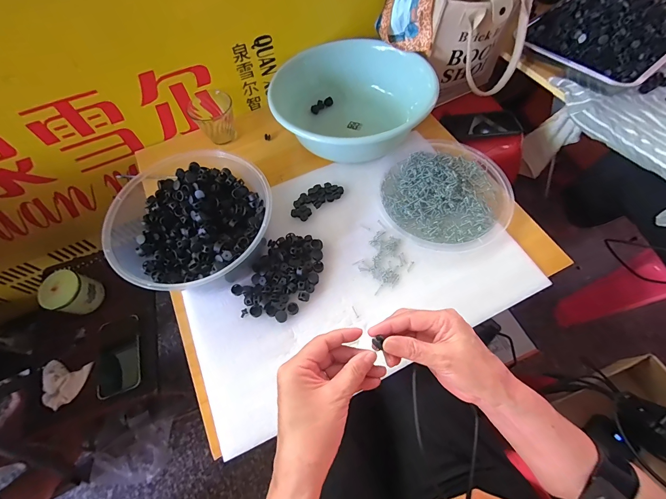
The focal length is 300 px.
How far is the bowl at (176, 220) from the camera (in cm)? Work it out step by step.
Edges: (104, 219), (270, 217)
Real span: about 26.6 cm
Apparent span = sqrt((270 - 104)^2 + (219 - 217)^2) = 166 px
Distance from the camera = focal length * real span / apparent span = 300 * 26.6 / 166 = 48.1 cm
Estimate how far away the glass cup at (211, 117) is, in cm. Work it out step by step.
Edges: (217, 90), (217, 145)
Real span: about 11.5 cm
Apparent span = 145 - 90 = 55 px
Distance from the camera = focal length * real span / apparent span = 300 * 11.5 / 55 = 62.7 cm
